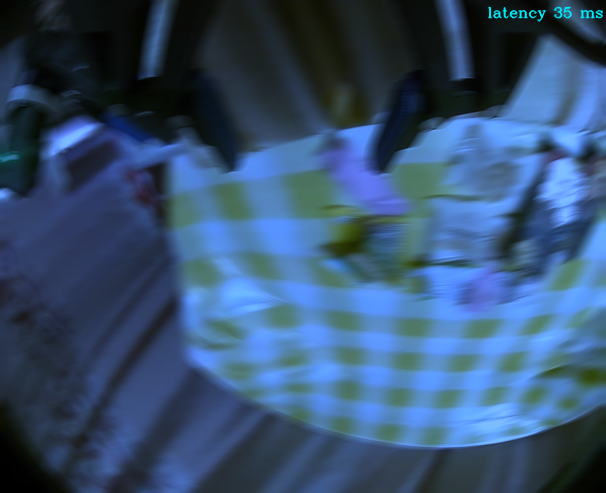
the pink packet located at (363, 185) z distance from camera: 20.3 cm.
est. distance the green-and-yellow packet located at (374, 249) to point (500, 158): 15.0 cm.
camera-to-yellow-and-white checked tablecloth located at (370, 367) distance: 37.8 cm.
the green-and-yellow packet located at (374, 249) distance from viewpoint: 22.8 cm.
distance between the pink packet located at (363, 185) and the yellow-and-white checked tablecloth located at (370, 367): 35.2 cm.
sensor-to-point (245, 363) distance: 36.2 cm.
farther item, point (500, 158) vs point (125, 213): Point (125, 213).
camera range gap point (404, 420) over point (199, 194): 4.8 cm.
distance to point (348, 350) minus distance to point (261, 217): 10.4 cm.
